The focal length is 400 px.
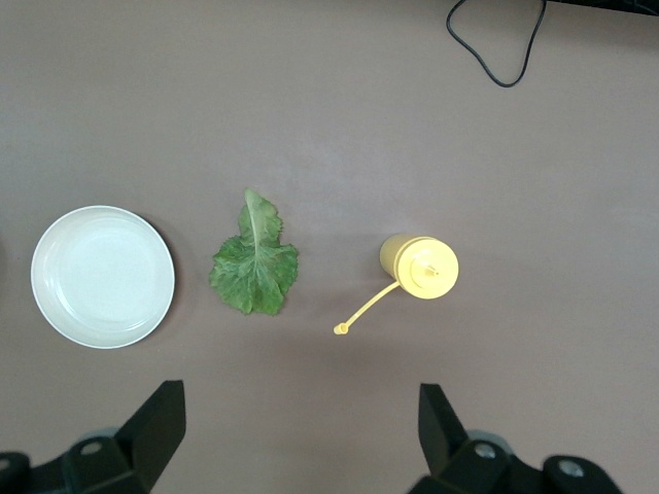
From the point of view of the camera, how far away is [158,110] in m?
0.553

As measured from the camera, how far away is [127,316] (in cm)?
56.5

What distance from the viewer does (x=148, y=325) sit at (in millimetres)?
554

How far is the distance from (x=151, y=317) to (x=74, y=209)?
7.45 inches

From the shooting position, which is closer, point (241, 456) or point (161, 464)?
point (161, 464)

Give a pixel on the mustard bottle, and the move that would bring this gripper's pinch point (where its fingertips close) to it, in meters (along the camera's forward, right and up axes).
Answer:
(427, 270), offset (0.229, 0.105, 0.039)

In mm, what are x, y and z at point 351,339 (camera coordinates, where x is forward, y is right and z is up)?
(572, 28, -130)

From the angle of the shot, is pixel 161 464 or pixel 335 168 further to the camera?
pixel 335 168

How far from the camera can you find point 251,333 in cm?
57.2

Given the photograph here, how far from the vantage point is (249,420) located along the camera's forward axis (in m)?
0.580

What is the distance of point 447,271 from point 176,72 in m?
0.452

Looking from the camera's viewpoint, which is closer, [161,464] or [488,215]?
[161,464]

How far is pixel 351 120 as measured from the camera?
55.3 cm

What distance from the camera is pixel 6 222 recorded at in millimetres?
562

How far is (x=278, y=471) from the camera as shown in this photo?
0.584 meters

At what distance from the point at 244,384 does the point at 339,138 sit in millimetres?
377

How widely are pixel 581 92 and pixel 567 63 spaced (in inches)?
1.73

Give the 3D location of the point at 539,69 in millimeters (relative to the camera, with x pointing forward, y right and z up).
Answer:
(548, 287, 249)
